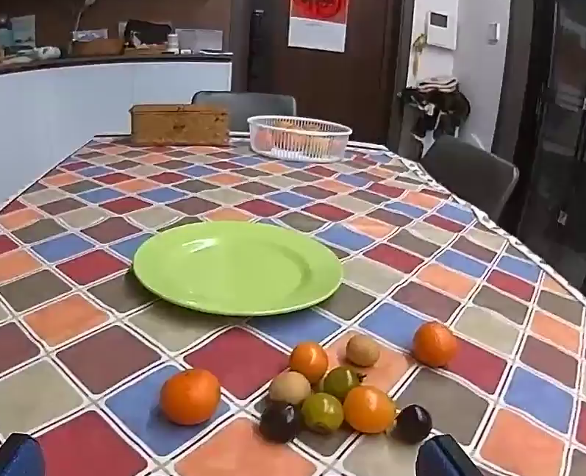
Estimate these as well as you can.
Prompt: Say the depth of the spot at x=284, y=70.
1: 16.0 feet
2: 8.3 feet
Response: 2: 8.3 feet

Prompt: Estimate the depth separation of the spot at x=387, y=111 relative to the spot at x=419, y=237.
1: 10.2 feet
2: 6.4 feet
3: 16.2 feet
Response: 2: 6.4 feet

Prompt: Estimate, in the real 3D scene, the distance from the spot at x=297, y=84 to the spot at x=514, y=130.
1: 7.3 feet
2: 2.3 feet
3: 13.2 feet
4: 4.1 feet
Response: 4: 4.1 feet

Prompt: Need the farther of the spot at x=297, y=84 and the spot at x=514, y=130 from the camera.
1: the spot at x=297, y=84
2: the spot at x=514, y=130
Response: 1: the spot at x=297, y=84

